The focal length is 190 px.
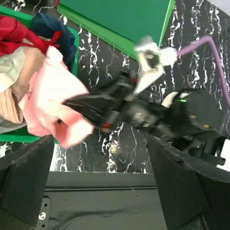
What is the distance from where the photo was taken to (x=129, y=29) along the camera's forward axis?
1.766 feet

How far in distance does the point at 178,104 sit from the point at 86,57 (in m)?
0.295

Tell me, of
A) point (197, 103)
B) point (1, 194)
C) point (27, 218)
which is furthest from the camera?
point (197, 103)

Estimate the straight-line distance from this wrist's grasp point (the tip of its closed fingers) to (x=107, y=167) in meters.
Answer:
0.337

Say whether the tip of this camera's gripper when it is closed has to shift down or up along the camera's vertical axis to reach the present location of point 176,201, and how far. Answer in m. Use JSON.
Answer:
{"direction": "down", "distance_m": 0.024}

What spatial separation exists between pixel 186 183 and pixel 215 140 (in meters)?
0.266

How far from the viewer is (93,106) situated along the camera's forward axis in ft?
0.991

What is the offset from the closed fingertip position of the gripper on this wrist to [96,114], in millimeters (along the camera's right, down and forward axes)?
(-19, -22, 160)

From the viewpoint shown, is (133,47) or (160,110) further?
(133,47)

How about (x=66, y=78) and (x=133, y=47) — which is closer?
(x=66, y=78)

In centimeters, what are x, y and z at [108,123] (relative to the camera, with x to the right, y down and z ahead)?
(-1.1, 1.5, 30.9)

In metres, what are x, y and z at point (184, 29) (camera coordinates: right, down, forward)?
(0.252, -0.314, 0.694)

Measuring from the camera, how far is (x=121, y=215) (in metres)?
0.466

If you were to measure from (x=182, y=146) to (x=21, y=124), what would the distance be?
11.10 inches

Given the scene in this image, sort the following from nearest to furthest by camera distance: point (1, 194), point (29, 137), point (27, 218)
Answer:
point (1, 194)
point (27, 218)
point (29, 137)

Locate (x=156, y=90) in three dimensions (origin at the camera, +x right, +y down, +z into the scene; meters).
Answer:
(0.127, -0.076, 0.584)

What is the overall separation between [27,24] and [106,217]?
1.507 ft

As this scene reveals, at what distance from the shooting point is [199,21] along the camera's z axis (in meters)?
0.749

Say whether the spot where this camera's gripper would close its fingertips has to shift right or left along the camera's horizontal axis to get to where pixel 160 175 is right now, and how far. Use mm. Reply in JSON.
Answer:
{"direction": "right", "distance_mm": 40}

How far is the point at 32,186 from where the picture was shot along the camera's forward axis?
0.104 m

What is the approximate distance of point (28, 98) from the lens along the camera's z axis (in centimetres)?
30.6

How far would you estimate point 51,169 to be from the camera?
0.398 meters

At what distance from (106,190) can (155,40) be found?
45.8cm

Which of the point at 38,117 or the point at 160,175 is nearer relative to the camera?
the point at 160,175

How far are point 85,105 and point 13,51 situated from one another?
0.461 feet

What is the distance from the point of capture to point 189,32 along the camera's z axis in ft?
2.319

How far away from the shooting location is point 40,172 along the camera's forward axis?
11.6cm
